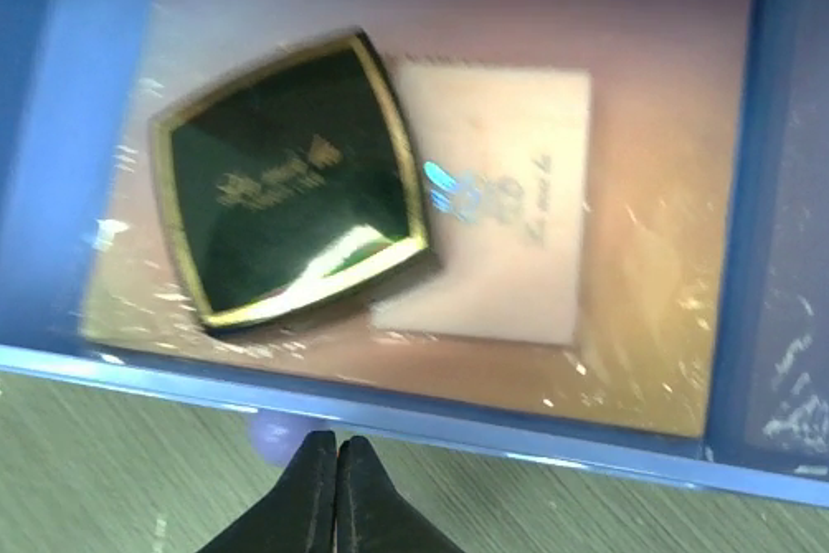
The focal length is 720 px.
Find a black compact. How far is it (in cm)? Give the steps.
Location: (291, 197)
Edges: (253, 68), (323, 304)
Size in pixels = √((323 - 253)² + (304 - 68)²) = 246 px
Actual size ≈ 7.0 cm
Distance = focal length · actual size / size in pixels = 720 · 7.0 / 246 = 20.5 cm
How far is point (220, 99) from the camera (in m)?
0.198
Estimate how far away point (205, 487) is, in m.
0.292
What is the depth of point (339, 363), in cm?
19.7
